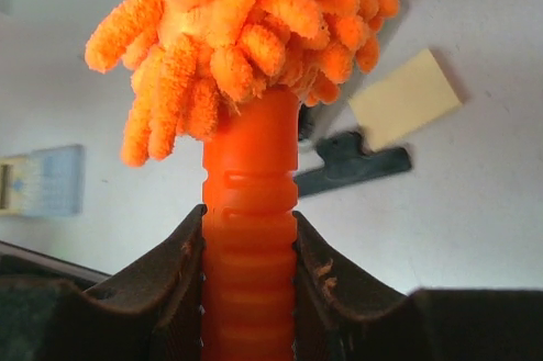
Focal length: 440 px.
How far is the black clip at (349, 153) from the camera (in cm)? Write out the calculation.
True span ≈ 4.1 cm
Edges: (344, 133), (356, 182)
Span in the image = √((356 − 344)² + (182 − 133)²) = 50 px
Depth = focal length × true span / span in the image = 440 × 4.1 / 50 = 36.1 cm
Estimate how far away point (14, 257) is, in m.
0.56
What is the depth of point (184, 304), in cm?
8.0
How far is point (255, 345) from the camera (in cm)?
10.3
